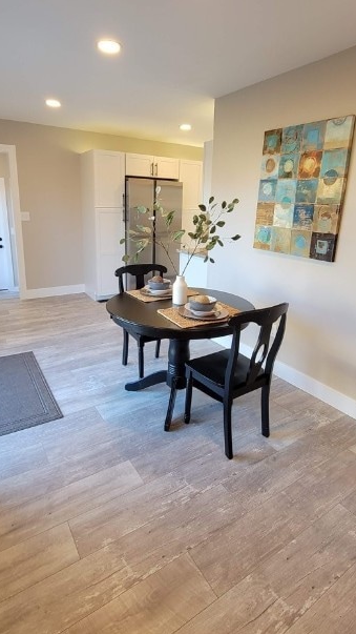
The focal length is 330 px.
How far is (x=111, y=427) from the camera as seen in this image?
2.28m

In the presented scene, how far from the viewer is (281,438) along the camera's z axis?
7.16ft

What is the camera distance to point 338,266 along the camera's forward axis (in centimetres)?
231

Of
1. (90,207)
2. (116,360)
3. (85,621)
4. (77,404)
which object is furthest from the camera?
(90,207)

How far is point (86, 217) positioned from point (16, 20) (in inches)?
122

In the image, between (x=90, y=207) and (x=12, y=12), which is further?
(x=90, y=207)

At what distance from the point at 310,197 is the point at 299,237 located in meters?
0.30

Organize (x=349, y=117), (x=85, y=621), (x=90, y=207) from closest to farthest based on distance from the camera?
(x=85, y=621) < (x=349, y=117) < (x=90, y=207)

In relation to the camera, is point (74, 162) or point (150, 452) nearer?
point (150, 452)

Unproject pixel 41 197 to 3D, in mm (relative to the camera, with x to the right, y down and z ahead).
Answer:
(-1970, -1748, 4693)

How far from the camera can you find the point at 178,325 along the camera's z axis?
1.92 metres

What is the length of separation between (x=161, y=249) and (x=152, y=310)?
9.64ft

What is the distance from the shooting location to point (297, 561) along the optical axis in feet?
4.89

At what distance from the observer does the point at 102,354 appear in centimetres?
328

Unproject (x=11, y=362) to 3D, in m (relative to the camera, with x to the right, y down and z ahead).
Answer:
(-1.51, 0.39, 3.10)

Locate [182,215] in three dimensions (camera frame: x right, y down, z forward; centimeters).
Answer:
(7, -162, 507)

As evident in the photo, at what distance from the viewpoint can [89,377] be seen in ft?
9.43

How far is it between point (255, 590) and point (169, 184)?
4.48 m

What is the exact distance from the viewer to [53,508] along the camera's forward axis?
1717mm

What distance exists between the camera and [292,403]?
2.58 metres

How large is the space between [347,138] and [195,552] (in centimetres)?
246

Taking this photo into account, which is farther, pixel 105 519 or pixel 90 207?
pixel 90 207

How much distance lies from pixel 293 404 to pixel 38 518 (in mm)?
1791
